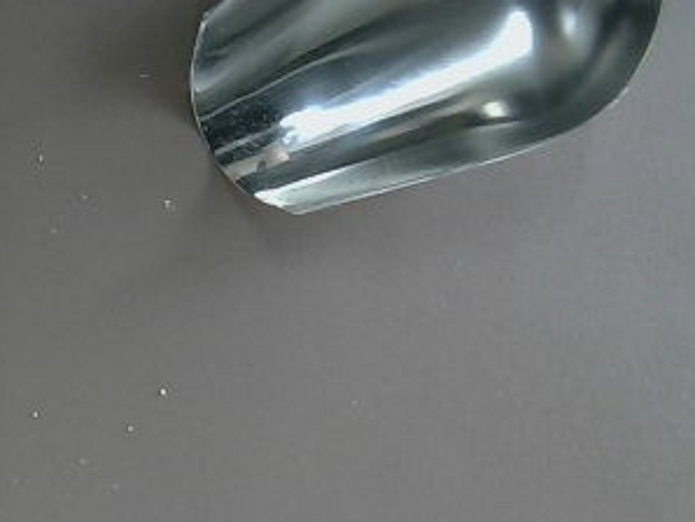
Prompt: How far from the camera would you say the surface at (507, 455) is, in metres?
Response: 0.383

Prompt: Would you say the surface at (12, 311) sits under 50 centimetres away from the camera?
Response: Yes

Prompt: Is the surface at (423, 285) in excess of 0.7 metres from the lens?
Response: No

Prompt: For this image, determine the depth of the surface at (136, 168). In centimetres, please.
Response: 35.6

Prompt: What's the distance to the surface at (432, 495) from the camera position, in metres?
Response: 0.377

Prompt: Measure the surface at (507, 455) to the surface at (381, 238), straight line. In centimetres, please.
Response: 8.8

